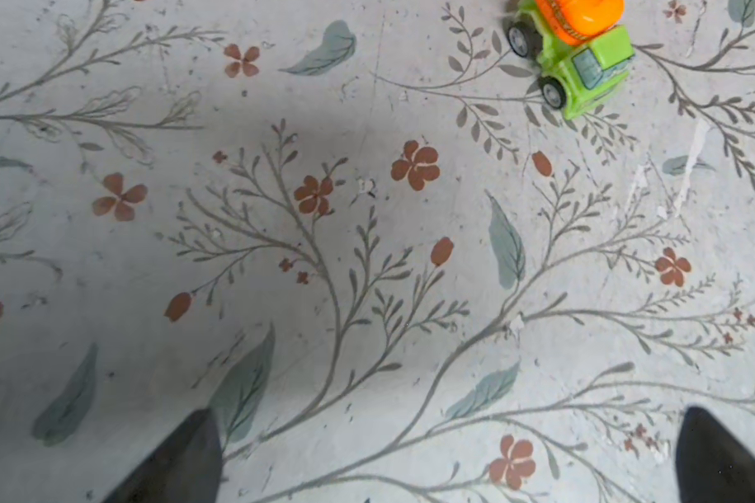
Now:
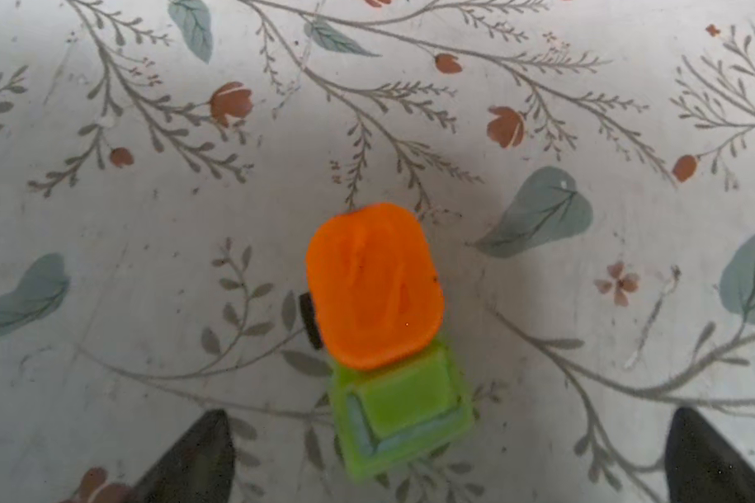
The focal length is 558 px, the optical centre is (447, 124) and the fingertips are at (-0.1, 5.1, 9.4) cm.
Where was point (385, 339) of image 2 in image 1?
[600, 13]
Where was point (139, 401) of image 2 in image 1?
[423, 102]
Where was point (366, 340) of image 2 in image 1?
[594, 16]
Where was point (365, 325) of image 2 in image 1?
[592, 7]
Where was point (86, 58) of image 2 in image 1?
out of view
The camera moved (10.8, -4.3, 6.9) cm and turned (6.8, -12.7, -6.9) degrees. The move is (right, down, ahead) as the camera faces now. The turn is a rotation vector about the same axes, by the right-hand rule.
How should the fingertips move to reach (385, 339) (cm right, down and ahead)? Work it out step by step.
Same point in image 1: (600, 13)
Lens distortion: small
Without the rotation = (600, 13) rotated by (-6.8, 12.7, 6.9) degrees = (750, 102)
Disparity in x = 750 - 385 = 365 px
Pixels from centre = 750 - 447 = 303 px
Depth = (focal length × move right - pixels from centre × move ahead) / disparity = (558 × 10.8 - 303 × 6.9) / 365 = (6026.4 - 2090.7) / 365 = 3935.7 / 365 = 10.8 cm
Right of the camera ≈ -1.2 cm
Down from the camera ≈ 3.9 cm
From the fingertips = (right, down, depth) - fingertips = (-1.2, 3.9, 10.8) - (-0.1, 5.1, 9.4) = (-1.1, -1.2, 1.4) cm
Is that point where the fingertips would close? no
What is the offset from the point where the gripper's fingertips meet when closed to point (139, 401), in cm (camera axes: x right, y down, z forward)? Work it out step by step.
Same point in image 1: (423, 102)
Lens distortion: small
Without the rotation = (423, 102) rotated by (-6.8, 12.7, 6.9) degrees = (547, 173)
Disparity in x = 547 - 139 = 408 px
Pixels from centre = 547 - 447 = 100 px
Depth = (focal length × move right - pixels from centre × move ahead) / disparity = (558 × 10.8 - 100 × 6.9) / 408 = (6026.4 - 690) / 408 = 5336.4 / 408 = 13.1 cm
Right of the camera ≈ -7.3 cm
Down from the camera ≈ 6.1 cm
From the fingertips = (right, down, depth) - fingertips = (-7.3, 6.1, 13.1) - (-0.1, 5.1, 9.4) = (-7.2, 1.0, 3.7) cm
Is that point where the fingertips would close? no
